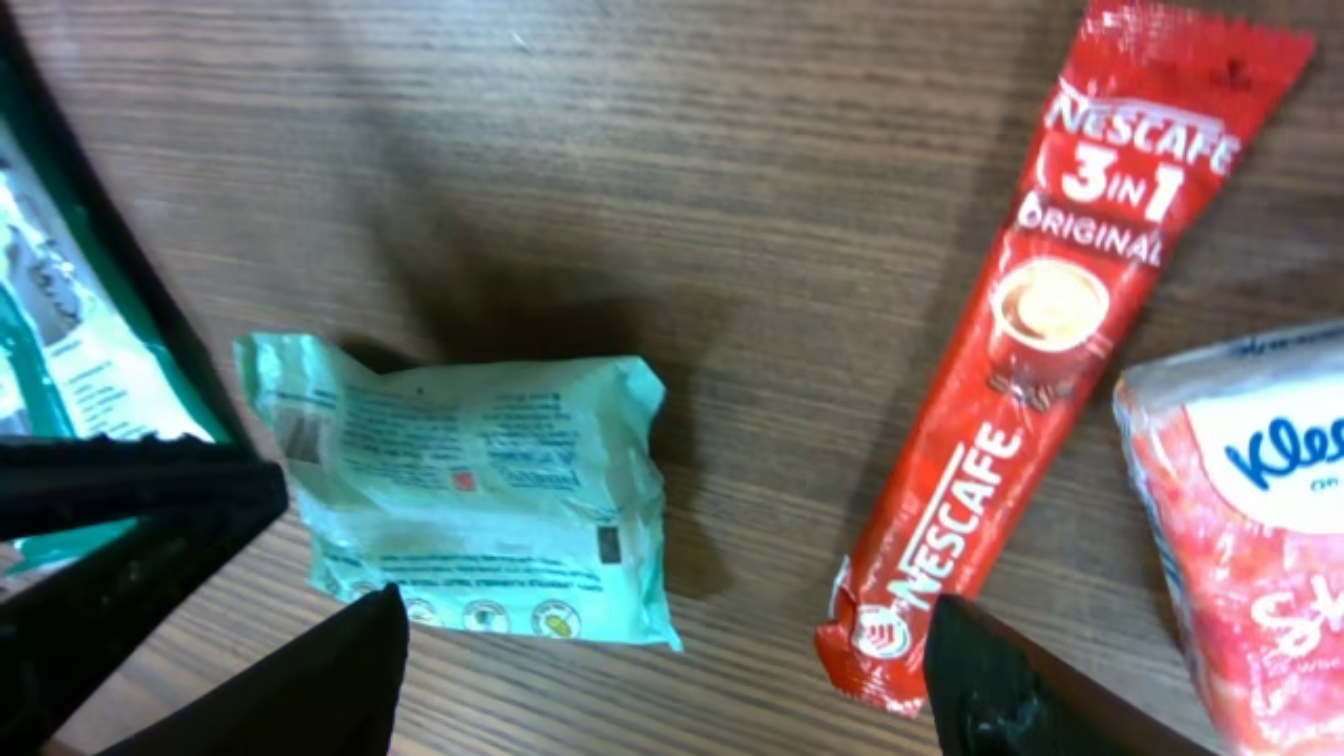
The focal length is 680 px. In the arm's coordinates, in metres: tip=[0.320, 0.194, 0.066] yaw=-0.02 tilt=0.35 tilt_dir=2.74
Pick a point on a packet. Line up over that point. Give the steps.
Packet: at (1229, 410)
Where the gripper would land: (769, 429)
Offset right in the picture: about 0.079 m
Offset up in the picture: about 0.024 m
Picture right, in the arm's axes = (cos(yaw), sin(yaw)) = (cos(-0.02), sin(-0.02)) = (1.000, -0.020)
Picture up, in the arm's axes = (-sin(yaw), cos(yaw)) = (0.020, 1.000)
Move = offset right * picture right + offset up * picture up = 0.079 * (1.000, -0.020) + 0.024 * (0.020, 1.000) = (0.079, 0.022) m
Target = tip + move = (0.320, 0.194) + (0.079, 0.022) = (0.399, 0.216) m
Length of the move = sqrt(0.079^2 + 0.022^2) = 0.082 m
Lined up already (within 0.02 m)? 0.082 >= 0.02, so no
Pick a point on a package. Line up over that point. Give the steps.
Package: at (477, 481)
Where the gripper would land: (769, 429)
Offset right in the picture: about -0.064 m
Offset up in the picture: about -0.010 m
Picture right, in the arm's axes = (cos(yaw), sin(yaw)) = (cos(-0.02), sin(-0.02)) = (1.000, -0.020)
Picture up, in the arm's axes = (-sin(yaw), cos(yaw)) = (0.020, 1.000)
Move = offset right * picture right + offset up * picture up = -0.064 * (1.000, -0.020) + (-0.010) * (0.020, 1.000) = (-0.064, -0.009) m
Target = tip + move = (0.320, 0.194) + (-0.064, -0.009) = (0.256, 0.185) m
Length of the move = sqrt((-0.064)^2 + (-0.009)^2) = 0.065 m
Lined up already (within 0.02 m)? 0.065 >= 0.02, so no
